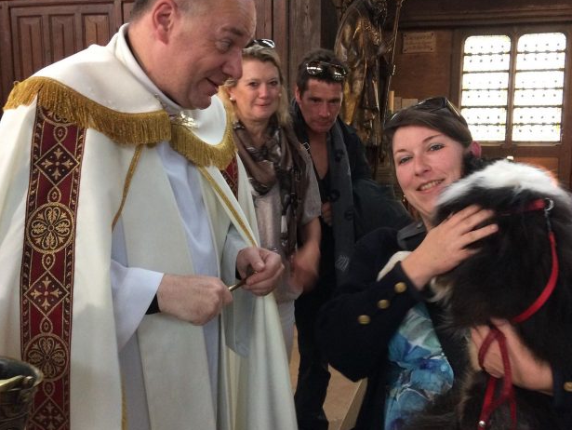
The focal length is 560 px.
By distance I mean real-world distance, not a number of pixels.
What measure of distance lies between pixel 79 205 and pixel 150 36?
0.44 m

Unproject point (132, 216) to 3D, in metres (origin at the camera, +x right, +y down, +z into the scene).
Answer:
(-0.37, 0.00, 1.35)

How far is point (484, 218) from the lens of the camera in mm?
1030

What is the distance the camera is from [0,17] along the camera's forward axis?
20.7 feet

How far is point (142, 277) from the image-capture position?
128 centimetres

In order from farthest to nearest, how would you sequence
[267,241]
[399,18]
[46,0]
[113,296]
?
[399,18], [46,0], [267,241], [113,296]

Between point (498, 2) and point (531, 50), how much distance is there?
0.98 metres

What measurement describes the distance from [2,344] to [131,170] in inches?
18.5

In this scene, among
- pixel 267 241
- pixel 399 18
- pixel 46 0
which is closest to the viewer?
pixel 267 241

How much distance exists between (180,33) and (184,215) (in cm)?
46

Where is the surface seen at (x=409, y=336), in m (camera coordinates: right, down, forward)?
(0.29, 0.28, 1.30)

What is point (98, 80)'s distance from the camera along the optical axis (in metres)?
1.34

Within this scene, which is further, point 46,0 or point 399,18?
point 399,18

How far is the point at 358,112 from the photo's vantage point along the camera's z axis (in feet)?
20.1

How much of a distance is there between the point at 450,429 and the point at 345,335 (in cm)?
32

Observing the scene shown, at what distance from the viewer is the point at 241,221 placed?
1.62m

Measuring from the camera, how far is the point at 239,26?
135cm

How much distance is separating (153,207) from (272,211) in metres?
0.97

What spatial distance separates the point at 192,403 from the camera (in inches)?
56.1

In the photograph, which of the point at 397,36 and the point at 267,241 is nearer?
the point at 267,241

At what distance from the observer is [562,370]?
1.01 metres

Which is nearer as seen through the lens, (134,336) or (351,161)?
(134,336)

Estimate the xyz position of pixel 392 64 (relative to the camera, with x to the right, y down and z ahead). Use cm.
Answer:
(142, -201, 749)
